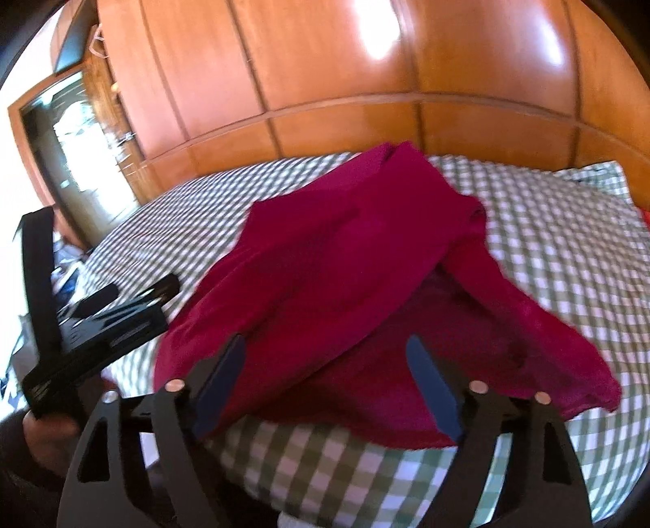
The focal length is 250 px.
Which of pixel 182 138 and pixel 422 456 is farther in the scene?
pixel 182 138

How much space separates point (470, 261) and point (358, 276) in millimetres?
108

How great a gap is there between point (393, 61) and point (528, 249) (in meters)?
0.456

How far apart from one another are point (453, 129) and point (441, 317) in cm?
46.7

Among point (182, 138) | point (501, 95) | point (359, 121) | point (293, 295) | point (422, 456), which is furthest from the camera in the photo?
point (182, 138)

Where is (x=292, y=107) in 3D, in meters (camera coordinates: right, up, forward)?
(-0.086, 0.432, 0.556)

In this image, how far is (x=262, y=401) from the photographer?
17.2cm

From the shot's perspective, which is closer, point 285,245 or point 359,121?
point 285,245

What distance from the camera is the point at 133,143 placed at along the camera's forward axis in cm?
131.7

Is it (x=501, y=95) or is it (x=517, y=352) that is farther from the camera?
(x=501, y=95)

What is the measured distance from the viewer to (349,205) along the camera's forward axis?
0.295m

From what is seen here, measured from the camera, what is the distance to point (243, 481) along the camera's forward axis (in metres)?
0.150

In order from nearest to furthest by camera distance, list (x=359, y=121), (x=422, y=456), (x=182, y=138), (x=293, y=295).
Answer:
(x=422, y=456)
(x=293, y=295)
(x=359, y=121)
(x=182, y=138)

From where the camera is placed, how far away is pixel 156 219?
61.3 centimetres

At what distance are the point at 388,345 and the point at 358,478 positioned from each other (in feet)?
0.360

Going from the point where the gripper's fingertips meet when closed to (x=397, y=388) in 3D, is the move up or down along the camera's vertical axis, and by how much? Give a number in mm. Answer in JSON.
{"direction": "down", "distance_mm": 46}

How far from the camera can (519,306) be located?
0.509ft

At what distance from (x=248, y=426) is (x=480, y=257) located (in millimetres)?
263

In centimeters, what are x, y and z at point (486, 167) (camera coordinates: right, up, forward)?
(31.4, 20.4, 38.8)

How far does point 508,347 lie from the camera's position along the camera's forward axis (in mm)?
158

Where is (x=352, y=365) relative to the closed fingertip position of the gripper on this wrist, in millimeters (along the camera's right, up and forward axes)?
(20, -35, 56)

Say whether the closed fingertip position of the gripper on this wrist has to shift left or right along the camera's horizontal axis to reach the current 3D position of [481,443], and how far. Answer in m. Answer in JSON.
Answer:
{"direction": "right", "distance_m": 0.040}

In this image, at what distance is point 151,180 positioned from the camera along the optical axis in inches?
40.72

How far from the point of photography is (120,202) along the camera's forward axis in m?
2.300

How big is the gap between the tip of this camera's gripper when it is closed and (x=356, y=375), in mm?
68

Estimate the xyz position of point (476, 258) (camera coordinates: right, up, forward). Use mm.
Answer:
(143, 14, 209)

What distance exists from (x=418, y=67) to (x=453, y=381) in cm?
57.3
